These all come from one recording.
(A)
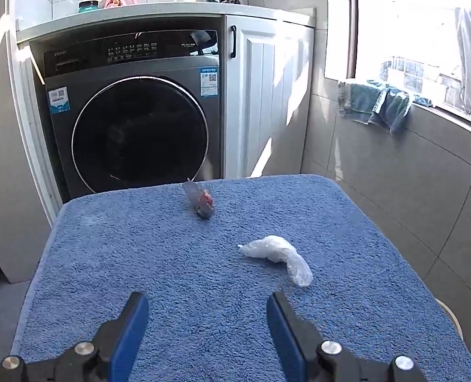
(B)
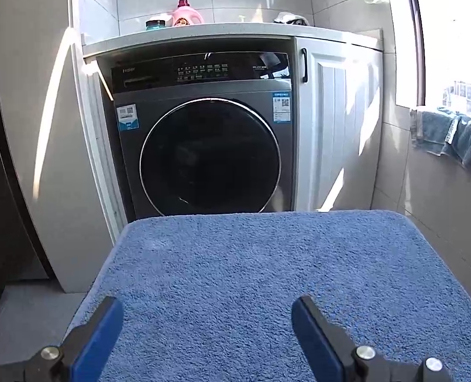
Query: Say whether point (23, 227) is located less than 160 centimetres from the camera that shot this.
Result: Yep
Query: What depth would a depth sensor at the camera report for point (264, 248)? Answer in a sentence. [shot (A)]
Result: Point (264, 248) appears at a camera distance of 35.4 centimetres.
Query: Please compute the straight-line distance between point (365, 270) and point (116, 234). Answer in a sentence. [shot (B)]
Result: The vector from point (365, 270) to point (116, 234) has a length of 83.9 centimetres.
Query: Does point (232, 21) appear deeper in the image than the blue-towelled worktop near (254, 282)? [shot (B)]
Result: Yep
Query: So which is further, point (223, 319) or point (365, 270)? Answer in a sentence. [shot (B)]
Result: Seen from the camera, of point (223, 319) and point (365, 270) the further one is point (365, 270).
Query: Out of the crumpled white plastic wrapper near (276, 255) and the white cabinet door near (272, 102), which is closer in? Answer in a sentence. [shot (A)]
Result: Between the crumpled white plastic wrapper near (276, 255) and the white cabinet door near (272, 102), the one closer to the camera is the crumpled white plastic wrapper.
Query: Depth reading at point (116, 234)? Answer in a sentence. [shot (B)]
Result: In camera coordinates, point (116, 234) has a depth of 89.1 centimetres.
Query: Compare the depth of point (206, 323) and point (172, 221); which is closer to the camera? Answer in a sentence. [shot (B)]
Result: From the camera's viewpoint, the closer of point (206, 323) and point (172, 221) is point (206, 323).
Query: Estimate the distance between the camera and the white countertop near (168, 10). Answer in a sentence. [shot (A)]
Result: The white countertop near (168, 10) sits 71.0 centimetres from the camera.
